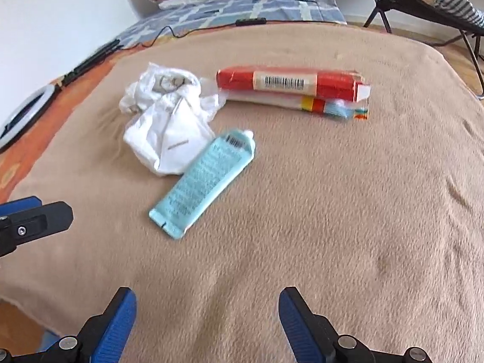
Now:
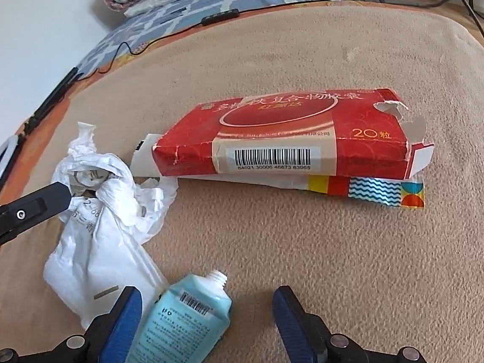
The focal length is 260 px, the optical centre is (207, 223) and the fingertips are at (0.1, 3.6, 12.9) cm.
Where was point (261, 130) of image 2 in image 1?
[280, 72]
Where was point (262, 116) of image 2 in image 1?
[280, 69]
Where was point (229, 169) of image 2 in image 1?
[260, 86]
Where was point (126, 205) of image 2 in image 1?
[195, 101]
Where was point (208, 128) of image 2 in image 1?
[249, 69]
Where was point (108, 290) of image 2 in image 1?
[180, 143]
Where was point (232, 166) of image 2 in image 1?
[263, 85]
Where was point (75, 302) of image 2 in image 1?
[147, 154]
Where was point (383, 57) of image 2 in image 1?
[361, 60]
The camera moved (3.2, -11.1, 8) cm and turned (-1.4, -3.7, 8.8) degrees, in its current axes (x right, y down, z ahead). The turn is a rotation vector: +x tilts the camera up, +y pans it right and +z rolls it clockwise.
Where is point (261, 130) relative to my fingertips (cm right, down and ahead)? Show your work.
Match in image 1: (280, 72)
Lens distortion: too large to triangulate
Depth ~ 11.9 cm
Right of the camera ~ 2.6 cm
Down from the camera ~ -4.5 cm
Offset = (right, down, depth) - fingertips = (2.6, -4.5, 11.9) - (0.1, 3.6, 12.9) = (2.5, -8.1, -1.0) cm
Is that point where the fingertips would close? no
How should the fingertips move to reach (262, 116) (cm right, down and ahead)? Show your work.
Match in image 1: (280, 69)
Lens distortion: too large to triangulate
Depth ~ 13.1 cm
Right of the camera ~ 3.0 cm
Down from the camera ~ -5.8 cm
Offset = (right, down, depth) - fingertips = (3.0, -5.8, 13.1) - (0.1, 3.6, 12.9) = (2.9, -9.4, 0.2) cm
Is that point where the fingertips would close? no
